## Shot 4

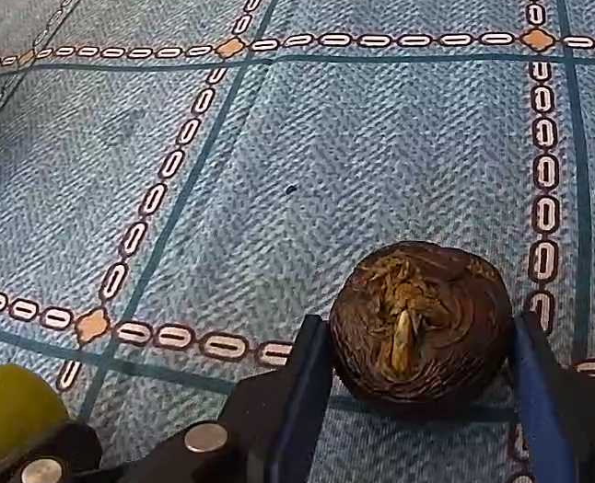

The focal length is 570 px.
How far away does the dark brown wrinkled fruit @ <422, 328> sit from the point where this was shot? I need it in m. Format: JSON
{"result_m": 0.107}

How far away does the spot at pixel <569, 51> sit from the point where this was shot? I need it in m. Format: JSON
{"result_m": 0.185}

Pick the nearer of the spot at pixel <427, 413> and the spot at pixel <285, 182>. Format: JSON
{"result": "spot at pixel <427, 413>"}

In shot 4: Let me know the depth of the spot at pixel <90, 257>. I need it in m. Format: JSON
{"result_m": 0.185}

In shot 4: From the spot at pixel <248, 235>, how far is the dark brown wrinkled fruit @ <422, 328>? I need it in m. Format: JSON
{"result_m": 0.080}

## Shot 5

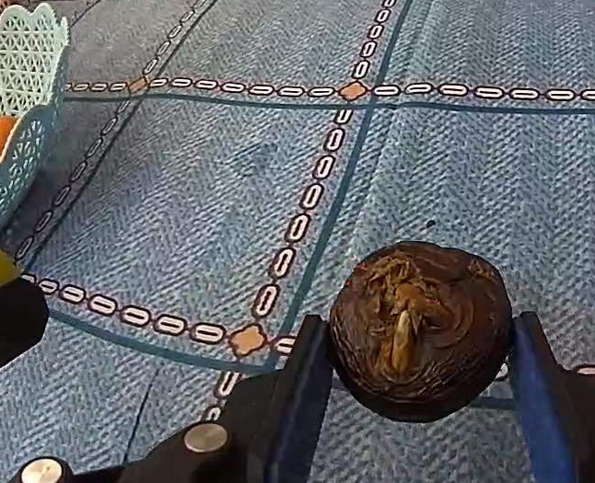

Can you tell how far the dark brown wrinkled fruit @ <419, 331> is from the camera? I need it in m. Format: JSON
{"result_m": 0.108}

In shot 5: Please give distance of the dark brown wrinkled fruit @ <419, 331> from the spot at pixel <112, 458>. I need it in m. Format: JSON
{"result_m": 0.122}

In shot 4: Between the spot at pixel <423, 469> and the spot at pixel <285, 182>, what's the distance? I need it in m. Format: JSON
{"result_m": 0.099}

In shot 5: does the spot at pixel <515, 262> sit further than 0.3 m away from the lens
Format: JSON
{"result": false}

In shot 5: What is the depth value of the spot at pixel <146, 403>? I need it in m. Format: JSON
{"result_m": 0.185}

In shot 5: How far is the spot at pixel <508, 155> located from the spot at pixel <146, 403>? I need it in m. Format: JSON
{"result_m": 0.164}

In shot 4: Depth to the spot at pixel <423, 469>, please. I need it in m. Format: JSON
{"result_m": 0.122}

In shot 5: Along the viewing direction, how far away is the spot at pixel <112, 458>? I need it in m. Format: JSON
{"result_m": 0.174}

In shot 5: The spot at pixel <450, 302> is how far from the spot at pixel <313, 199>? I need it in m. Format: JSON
{"result_m": 0.119}

